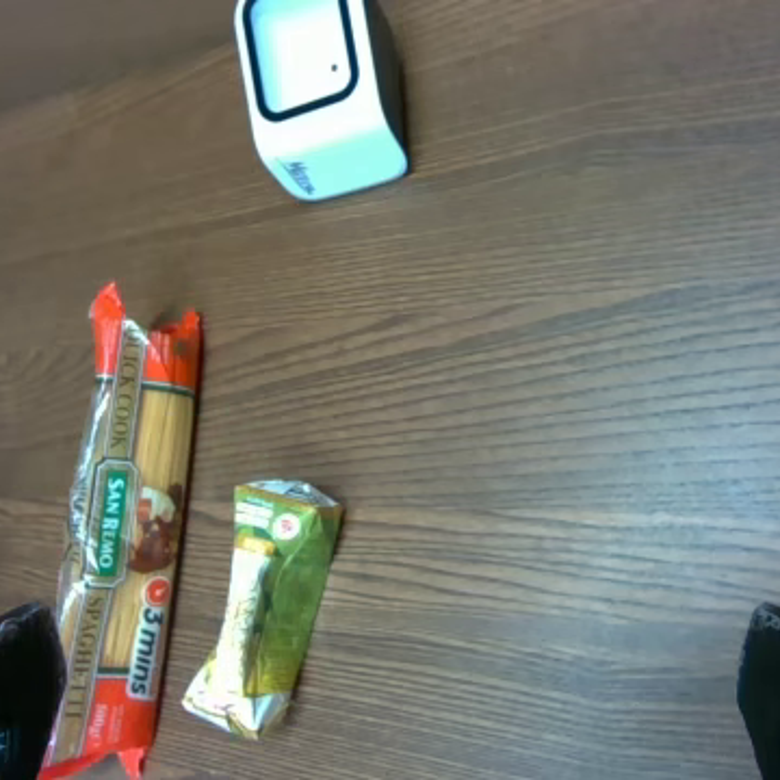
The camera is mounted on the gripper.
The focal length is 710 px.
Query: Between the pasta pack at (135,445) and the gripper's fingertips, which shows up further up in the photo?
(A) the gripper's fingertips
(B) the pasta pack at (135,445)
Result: B
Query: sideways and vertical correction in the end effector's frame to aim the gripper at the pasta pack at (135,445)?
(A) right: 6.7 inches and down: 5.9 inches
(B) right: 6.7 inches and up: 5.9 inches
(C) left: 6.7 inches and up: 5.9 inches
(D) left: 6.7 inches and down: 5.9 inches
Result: D
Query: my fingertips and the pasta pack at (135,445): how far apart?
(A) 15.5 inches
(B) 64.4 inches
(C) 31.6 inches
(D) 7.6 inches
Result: A
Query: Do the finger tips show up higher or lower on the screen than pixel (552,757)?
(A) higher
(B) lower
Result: A
